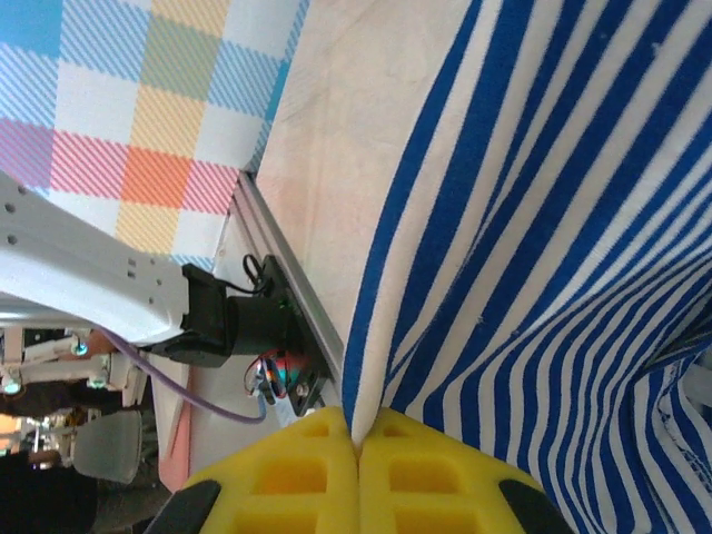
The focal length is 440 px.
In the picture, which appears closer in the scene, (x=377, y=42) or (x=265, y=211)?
(x=377, y=42)

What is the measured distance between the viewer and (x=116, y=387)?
1237mm

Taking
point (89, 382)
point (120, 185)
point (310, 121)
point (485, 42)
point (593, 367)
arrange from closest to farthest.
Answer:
point (485, 42) < point (593, 367) < point (310, 121) < point (120, 185) < point (89, 382)

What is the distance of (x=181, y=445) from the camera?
779 mm

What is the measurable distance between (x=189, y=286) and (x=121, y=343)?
73 millimetres

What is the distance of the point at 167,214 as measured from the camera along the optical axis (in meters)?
0.687

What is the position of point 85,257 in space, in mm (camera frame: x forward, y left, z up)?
(289, 177, 7)

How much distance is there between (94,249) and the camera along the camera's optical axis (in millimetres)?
298

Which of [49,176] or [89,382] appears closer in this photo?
[49,176]

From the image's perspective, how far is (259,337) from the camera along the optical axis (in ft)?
1.446

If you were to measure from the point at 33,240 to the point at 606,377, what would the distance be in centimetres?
30.7

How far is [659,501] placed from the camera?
174 mm

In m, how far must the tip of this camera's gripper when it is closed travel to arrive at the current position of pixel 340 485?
0.031

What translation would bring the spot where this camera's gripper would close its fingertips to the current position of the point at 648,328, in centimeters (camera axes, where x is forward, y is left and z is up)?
(7.4, -11.3, 1.2)

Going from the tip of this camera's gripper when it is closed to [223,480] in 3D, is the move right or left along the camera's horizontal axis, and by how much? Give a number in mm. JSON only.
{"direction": "left", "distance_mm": 20}

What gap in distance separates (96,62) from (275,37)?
23.0 cm

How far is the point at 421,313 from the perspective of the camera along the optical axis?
0.095 m

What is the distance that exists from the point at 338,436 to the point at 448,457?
19mm

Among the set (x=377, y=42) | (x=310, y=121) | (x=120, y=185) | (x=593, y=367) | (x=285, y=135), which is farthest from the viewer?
(x=120, y=185)

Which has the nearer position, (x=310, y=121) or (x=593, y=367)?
(x=593, y=367)

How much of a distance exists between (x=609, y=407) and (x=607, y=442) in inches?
0.59

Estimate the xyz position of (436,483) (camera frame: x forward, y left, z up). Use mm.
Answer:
(71, -14, -35)

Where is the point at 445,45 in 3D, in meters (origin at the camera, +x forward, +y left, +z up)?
(0.310, -0.068, 0.160)

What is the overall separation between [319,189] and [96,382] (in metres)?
1.092

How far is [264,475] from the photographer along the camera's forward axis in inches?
2.70

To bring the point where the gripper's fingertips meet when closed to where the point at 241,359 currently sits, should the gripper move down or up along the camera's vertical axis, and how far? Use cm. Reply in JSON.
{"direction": "down", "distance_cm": 9.0}

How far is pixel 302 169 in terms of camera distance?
0.497 m
